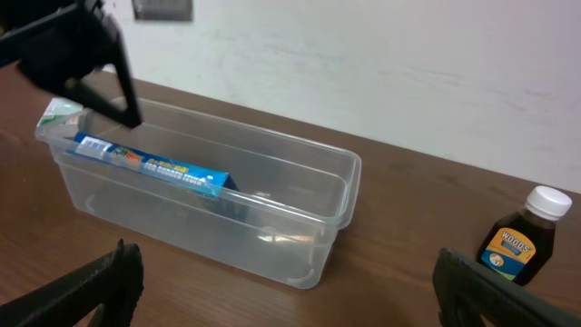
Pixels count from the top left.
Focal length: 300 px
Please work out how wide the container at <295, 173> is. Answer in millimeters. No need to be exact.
Approximately 152 millimeters
